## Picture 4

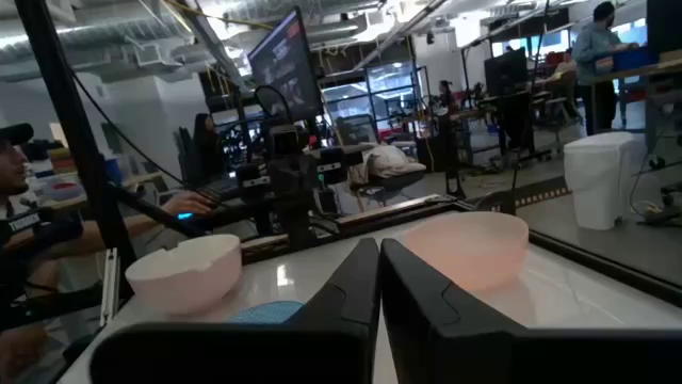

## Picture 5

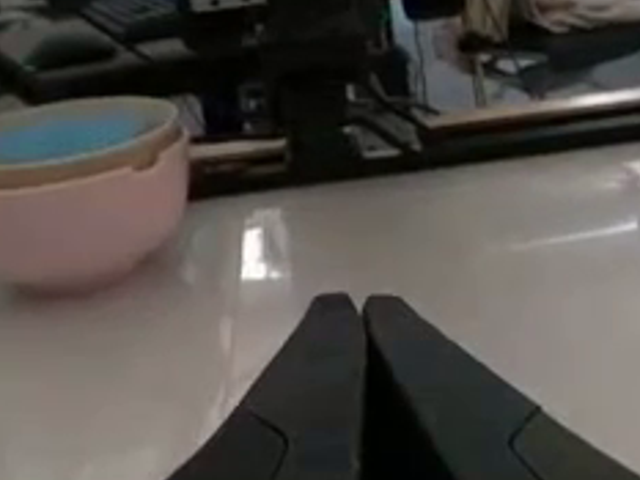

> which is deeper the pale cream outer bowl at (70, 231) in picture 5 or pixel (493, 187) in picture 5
pixel (493, 187) in picture 5
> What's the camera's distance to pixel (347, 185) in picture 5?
approx. 0.73 m
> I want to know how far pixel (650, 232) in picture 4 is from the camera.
approx. 2.15 m
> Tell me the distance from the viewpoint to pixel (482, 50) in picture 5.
approx. 2.58 m
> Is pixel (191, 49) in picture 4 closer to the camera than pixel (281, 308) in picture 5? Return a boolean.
false
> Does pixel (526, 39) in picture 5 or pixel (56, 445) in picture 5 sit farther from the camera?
pixel (526, 39) in picture 5
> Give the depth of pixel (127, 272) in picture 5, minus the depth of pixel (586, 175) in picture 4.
-1.66 m
